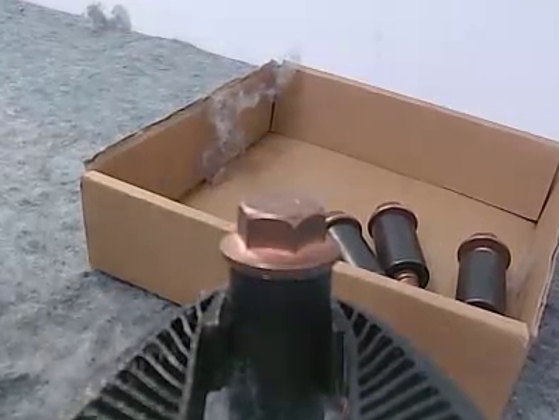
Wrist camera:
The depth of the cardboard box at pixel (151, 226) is 23.6 centimeters.
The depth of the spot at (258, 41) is 47.2 centimeters.
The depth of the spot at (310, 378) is 11.6 centimeters.
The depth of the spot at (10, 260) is 26.6 centimeters.
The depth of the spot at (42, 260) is 26.8 centimeters.
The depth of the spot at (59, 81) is 41.2 centimeters.
